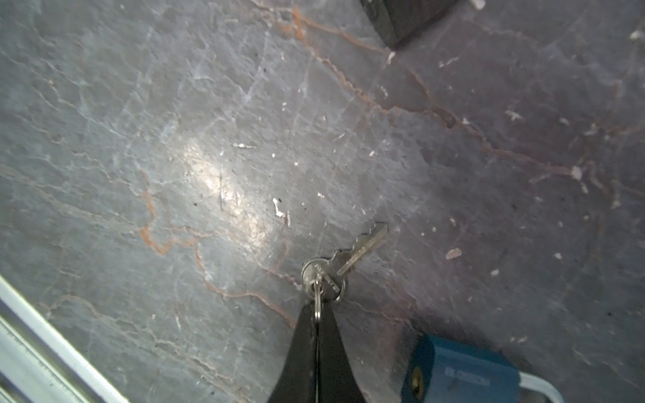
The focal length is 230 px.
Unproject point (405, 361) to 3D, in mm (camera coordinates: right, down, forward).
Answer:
(39, 70, 101)

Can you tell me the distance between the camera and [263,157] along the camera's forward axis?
0.302 feet

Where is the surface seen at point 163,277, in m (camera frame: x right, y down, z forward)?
(-0.068, 0.035, 0.100)

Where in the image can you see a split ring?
[317, 300]

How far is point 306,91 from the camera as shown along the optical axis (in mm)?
88

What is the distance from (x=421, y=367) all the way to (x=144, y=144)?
0.142 metres

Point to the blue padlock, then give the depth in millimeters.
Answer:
(464, 373), 86 millimeters

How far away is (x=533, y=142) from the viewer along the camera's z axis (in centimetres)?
8.7

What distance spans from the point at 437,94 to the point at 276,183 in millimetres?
71

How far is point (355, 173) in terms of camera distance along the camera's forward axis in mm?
91

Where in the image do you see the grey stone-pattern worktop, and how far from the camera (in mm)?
(174, 139), 92 mm

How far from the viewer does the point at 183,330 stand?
10.3cm

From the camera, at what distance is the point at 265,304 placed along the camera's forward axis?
100 mm

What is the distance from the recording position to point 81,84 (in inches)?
3.58

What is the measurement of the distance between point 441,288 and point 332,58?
0.099 metres

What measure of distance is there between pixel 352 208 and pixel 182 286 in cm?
8.2

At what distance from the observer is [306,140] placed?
9.0 centimetres
